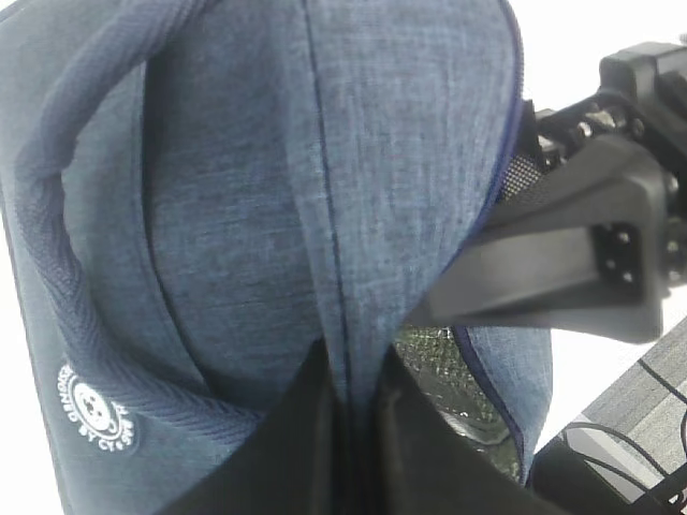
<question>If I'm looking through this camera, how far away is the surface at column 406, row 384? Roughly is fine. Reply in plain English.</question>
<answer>The range from the camera to the surface at column 406, row 384 is 10 centimeters.</answer>
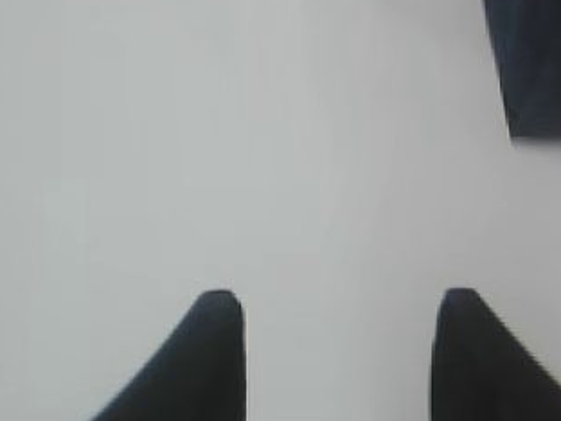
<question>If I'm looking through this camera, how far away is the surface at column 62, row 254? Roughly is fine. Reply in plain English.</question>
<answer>The range from the camera to the surface at column 62, row 254 is 36 centimeters.</answer>
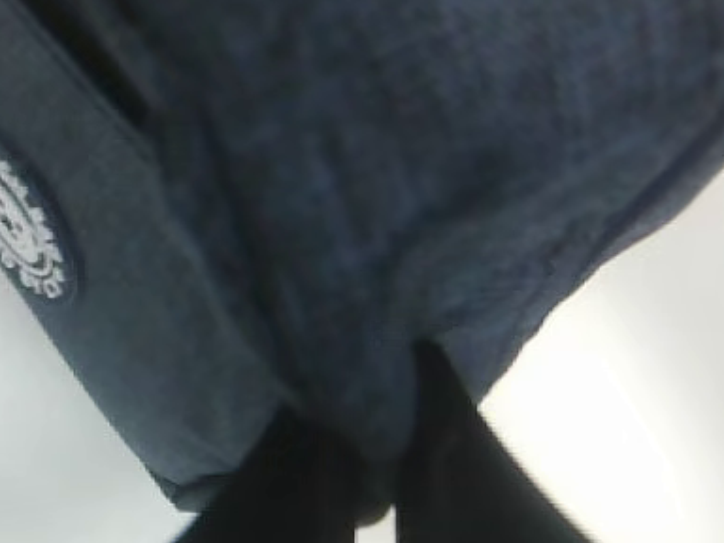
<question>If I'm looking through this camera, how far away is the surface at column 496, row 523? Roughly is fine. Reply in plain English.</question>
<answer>The range from the camera to the surface at column 496, row 523 is 8 centimeters.</answer>
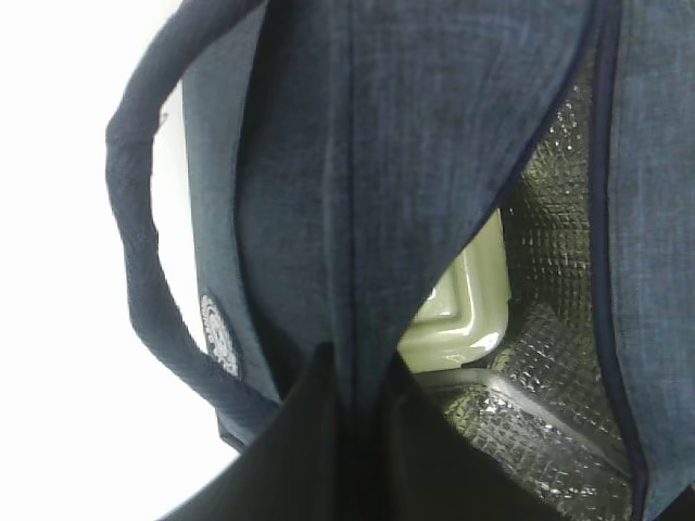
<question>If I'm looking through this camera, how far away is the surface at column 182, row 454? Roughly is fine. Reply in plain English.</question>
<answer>The range from the camera to the surface at column 182, row 454 is 28 centimeters.</answer>
